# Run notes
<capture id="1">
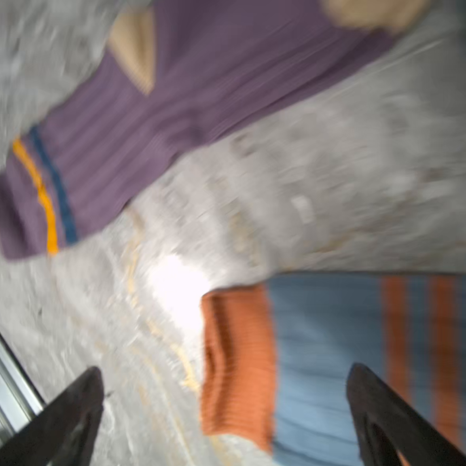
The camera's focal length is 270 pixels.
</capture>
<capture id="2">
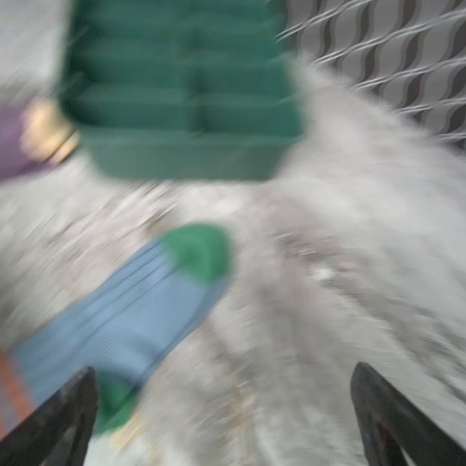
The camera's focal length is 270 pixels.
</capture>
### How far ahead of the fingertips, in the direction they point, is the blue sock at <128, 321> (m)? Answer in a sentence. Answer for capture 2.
Ignoring sideways offset, the blue sock at <128, 321> is ahead of the fingertips along the approach axis by 0.125 m.

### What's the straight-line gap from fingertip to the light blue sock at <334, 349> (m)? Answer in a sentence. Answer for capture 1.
The light blue sock at <334, 349> sits 0.076 m from the gripper's fingertips.

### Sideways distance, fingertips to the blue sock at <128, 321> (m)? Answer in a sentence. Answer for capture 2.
The side offset from the fingertips to the blue sock at <128, 321> works out to 0.089 m to the left.

